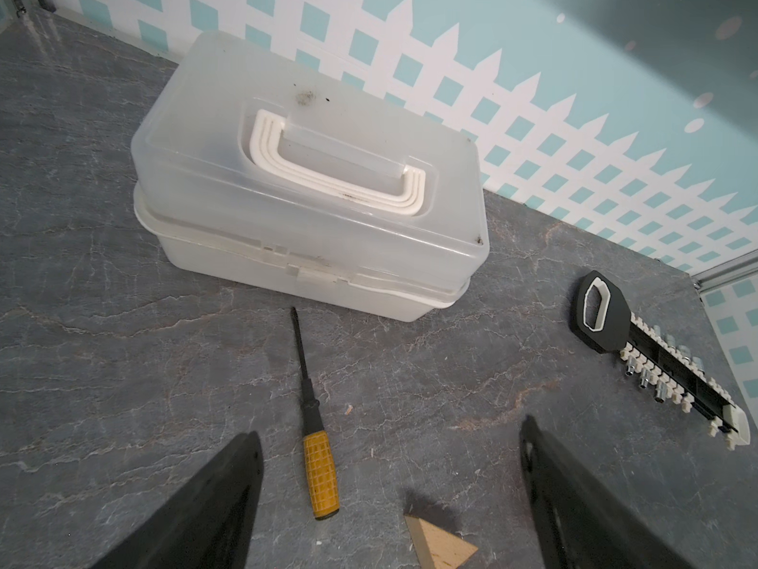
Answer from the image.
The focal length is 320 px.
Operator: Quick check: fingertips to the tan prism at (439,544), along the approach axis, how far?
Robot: Approximately 7.0 centimetres
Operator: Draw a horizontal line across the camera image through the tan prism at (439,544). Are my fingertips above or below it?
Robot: Above
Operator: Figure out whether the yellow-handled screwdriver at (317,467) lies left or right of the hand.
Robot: Left
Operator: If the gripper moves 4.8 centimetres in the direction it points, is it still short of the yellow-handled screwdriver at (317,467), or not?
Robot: Yes
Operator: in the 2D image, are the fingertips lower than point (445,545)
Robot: No
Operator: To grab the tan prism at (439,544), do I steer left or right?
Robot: Right
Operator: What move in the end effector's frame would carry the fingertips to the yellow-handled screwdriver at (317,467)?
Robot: Left: 5.4 centimetres, then down: 14.6 centimetres, then forward: 9.4 centimetres
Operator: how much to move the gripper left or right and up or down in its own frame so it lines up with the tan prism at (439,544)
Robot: Right: 4.0 centimetres, then down: 19.8 centimetres
